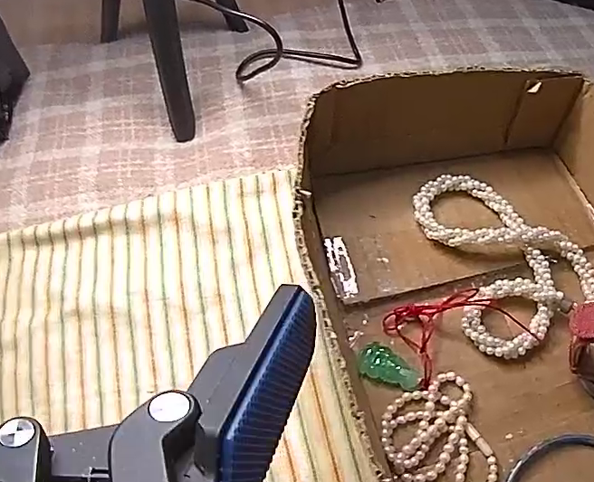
From where the picture was taken, the open cardboard box located at (455, 118) is about twenty-eight centimetres away.
From where the picture was taken, point (71, 261) is about twenty-eight centimetres away.
Given point (307, 417) and point (98, 253), the farther one from the lens is point (98, 253).
